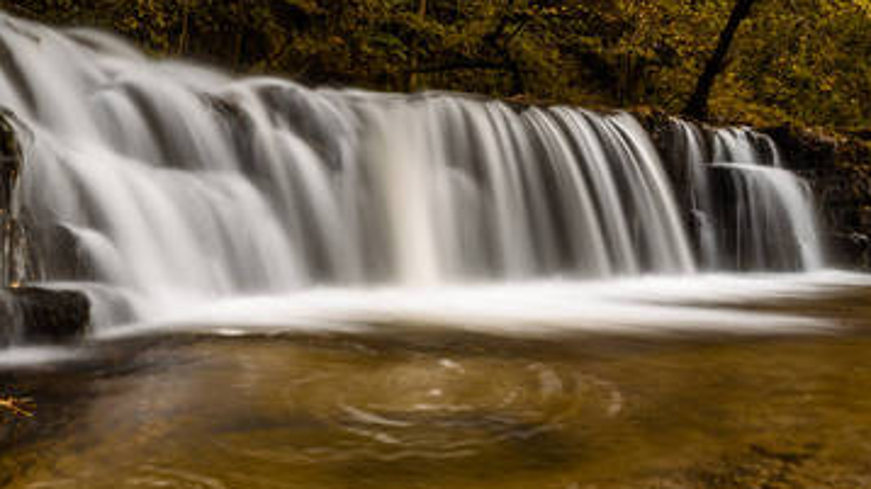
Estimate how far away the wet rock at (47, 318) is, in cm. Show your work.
Opposite edges: (20, 313), (90, 313)
Real size ≈ 35.2 cm
Size in the image = 90 − 20 = 70 px
Focal length ≈ 730 px
Distance from the camera = focal length × real size ÷ size in the image = 730 × 35.2 ÷ 70 = 367.1 cm
